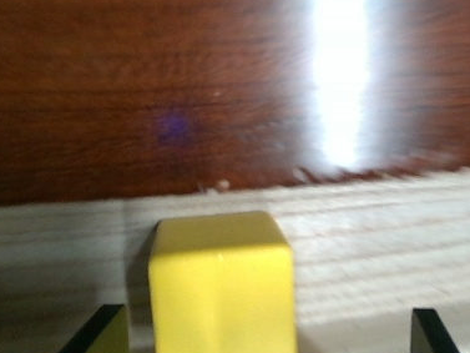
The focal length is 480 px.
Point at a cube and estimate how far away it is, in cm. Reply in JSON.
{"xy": [221, 278], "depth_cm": 15.8}
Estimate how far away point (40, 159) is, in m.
0.116
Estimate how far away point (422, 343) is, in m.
0.133
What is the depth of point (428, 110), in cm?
13.7
